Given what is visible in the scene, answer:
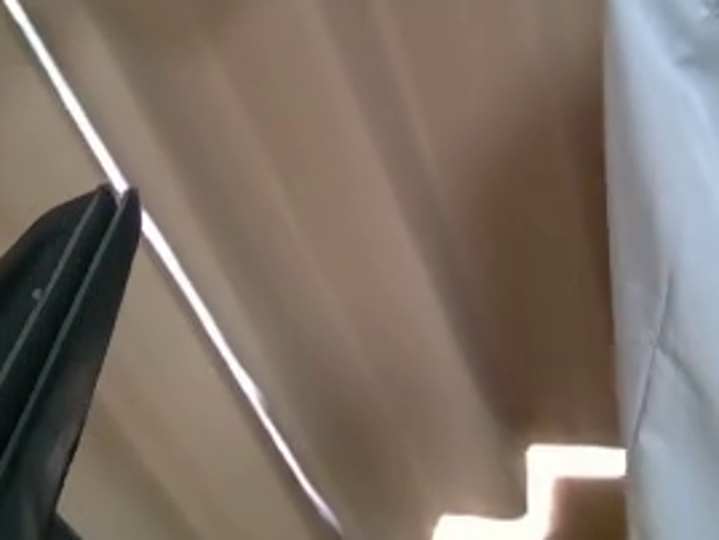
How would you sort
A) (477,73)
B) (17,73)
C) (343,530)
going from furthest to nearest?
(343,530) > (477,73) > (17,73)

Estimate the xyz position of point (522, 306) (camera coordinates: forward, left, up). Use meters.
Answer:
(0.958, -0.181, -0.039)

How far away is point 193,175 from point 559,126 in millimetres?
362

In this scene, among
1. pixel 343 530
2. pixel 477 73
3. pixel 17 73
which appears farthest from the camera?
pixel 343 530

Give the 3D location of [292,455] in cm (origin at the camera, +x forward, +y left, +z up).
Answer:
(91.6, 6.9, -19.3)

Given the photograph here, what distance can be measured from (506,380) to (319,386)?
9.40 inches

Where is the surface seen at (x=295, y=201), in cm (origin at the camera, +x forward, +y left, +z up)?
(79.7, 5.8, 6.3)

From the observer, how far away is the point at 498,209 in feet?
2.880

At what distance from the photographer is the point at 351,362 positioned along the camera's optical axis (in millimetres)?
918

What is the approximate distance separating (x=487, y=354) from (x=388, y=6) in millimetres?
422

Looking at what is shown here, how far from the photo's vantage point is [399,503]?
1056 mm

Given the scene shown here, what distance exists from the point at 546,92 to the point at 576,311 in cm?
28.5

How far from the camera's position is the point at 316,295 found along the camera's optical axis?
0.862 meters

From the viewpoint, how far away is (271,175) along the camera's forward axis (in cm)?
77.4

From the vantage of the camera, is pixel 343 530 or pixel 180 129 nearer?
pixel 180 129

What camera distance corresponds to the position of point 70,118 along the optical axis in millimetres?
648

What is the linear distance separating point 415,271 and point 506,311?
143 mm

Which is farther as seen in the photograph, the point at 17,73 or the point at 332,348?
the point at 332,348

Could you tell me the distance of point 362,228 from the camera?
0.824 meters

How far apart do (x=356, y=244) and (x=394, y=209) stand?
5.0 centimetres

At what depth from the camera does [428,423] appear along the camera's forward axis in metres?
1.006

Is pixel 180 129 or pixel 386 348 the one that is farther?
pixel 386 348

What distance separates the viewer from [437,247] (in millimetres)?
867
